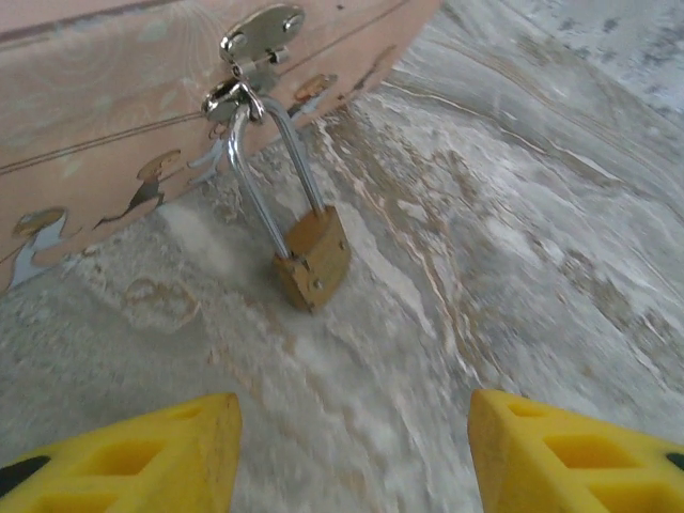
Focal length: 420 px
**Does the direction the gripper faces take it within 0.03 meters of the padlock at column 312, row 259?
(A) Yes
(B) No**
A

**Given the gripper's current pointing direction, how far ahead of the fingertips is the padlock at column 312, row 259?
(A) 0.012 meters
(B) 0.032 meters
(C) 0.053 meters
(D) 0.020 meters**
C

